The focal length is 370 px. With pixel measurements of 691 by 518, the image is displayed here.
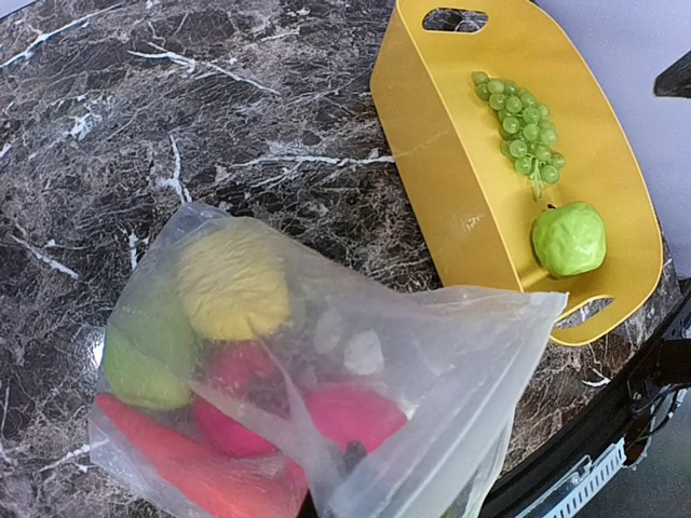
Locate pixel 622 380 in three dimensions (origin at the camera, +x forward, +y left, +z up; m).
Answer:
(0.353, -0.361, -0.151)

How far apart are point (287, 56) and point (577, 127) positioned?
30.8 centimetres

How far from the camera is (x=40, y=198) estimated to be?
25.2cm

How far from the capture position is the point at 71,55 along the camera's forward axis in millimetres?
280

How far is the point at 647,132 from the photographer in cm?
45.1

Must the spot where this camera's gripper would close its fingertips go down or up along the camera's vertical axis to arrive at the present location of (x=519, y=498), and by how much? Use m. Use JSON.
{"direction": "down", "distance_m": 0.190}

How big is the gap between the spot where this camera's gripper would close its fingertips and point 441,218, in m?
0.209

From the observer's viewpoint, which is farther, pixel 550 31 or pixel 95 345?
pixel 550 31

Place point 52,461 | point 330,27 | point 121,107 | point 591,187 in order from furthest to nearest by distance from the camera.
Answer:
point 330,27 → point 591,187 → point 121,107 → point 52,461

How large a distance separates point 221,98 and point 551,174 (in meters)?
0.334

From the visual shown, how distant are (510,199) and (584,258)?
10.2 cm

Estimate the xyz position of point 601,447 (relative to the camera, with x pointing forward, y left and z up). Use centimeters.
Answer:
(32.9, -32.2, -22.7)

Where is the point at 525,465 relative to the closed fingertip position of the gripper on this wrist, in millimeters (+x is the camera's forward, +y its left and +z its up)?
(211, -190, -154)

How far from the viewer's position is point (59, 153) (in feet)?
0.861

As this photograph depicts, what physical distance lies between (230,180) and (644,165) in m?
0.663

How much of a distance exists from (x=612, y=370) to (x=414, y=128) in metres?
0.376

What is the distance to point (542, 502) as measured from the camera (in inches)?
11.61

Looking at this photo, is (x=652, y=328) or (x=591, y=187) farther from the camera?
(x=652, y=328)

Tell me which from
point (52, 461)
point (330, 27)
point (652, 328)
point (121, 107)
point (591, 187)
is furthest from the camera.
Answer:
point (652, 328)

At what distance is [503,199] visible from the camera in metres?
0.349

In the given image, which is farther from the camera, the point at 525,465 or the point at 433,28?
the point at 433,28

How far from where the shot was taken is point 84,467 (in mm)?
220

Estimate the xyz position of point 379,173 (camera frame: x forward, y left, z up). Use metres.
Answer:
(0.327, -0.039, 0.079)

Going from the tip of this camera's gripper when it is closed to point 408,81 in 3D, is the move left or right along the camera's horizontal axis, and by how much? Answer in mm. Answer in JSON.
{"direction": "right", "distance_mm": 51}

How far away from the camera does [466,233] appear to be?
0.786 ft

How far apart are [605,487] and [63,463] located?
0.585m

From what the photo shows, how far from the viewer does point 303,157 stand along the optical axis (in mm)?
313
